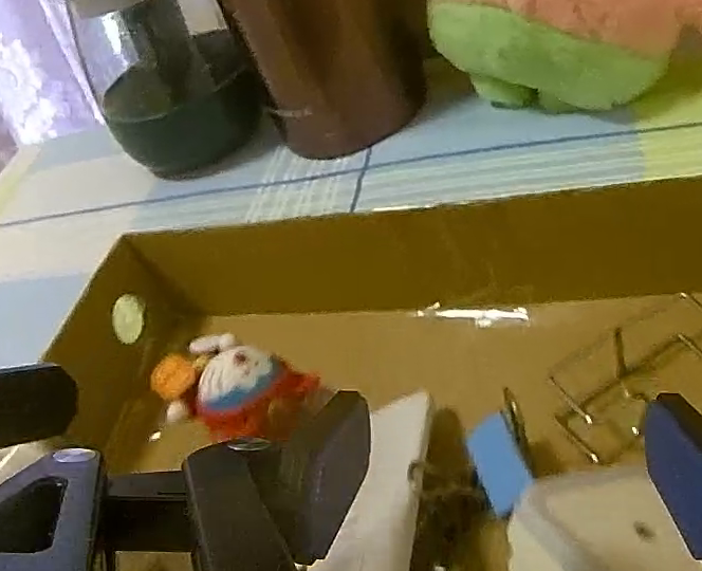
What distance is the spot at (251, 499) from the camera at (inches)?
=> ~3.4 in
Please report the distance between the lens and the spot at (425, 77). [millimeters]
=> ~519 mm
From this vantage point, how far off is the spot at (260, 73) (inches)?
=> ~19.6 in
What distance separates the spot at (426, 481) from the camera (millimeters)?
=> ~279 mm
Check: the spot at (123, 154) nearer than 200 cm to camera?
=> yep
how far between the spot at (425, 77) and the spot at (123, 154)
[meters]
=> ~0.262 m
